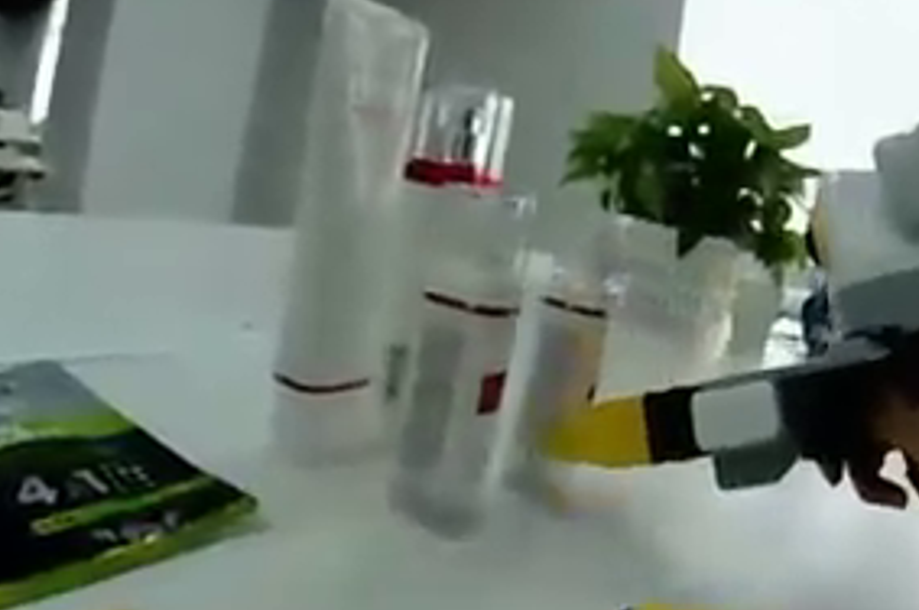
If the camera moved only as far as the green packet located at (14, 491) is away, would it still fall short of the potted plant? yes
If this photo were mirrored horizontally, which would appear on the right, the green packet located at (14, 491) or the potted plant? the green packet
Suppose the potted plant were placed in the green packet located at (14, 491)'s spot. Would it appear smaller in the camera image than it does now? no
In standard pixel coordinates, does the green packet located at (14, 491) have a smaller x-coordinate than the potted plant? yes
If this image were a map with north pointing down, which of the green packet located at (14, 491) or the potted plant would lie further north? the green packet
